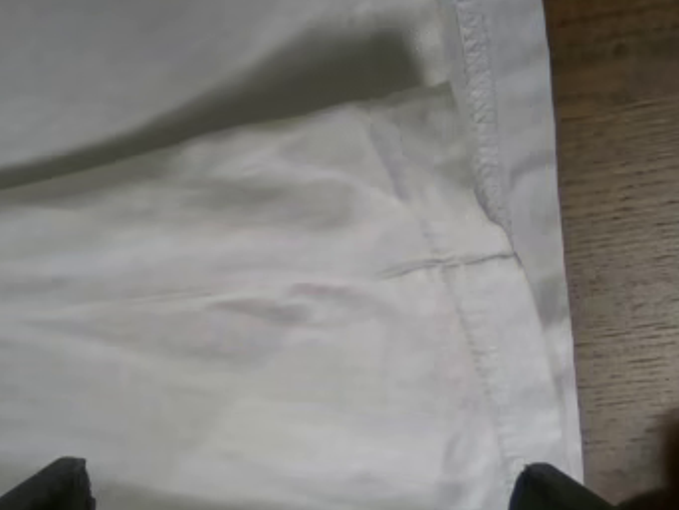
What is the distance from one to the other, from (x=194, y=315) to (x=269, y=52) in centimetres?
8.2

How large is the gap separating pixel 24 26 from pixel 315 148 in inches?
3.24

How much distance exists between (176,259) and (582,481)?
0.15 metres

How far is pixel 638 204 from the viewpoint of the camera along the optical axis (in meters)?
0.17

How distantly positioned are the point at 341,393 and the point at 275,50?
10.5 cm

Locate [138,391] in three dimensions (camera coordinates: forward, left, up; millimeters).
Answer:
(210, 67, -45)

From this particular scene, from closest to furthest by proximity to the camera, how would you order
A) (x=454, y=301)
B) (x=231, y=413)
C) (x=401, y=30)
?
1. (x=401, y=30)
2. (x=454, y=301)
3. (x=231, y=413)

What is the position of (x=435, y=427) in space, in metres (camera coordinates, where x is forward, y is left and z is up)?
(0.207, -0.030, -0.055)

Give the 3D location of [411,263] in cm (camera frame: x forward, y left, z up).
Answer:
(18.4, -2.0, -0.3)

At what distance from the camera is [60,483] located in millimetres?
81

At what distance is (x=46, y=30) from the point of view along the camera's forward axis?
0.16m

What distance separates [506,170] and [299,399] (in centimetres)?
9.5

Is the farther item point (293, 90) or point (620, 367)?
point (620, 367)

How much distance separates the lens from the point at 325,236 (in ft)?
0.60

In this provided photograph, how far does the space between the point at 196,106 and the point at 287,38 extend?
0.03 m

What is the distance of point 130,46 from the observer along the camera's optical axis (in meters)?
0.16

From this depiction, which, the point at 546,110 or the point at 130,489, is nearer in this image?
the point at 546,110

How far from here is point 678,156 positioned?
0.547 feet

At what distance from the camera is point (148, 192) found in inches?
7.10

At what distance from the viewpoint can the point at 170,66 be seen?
0.542 ft

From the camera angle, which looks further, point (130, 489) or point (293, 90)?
point (130, 489)

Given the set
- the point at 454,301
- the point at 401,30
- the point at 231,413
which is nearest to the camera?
the point at 401,30

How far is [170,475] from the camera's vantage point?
0.23 m
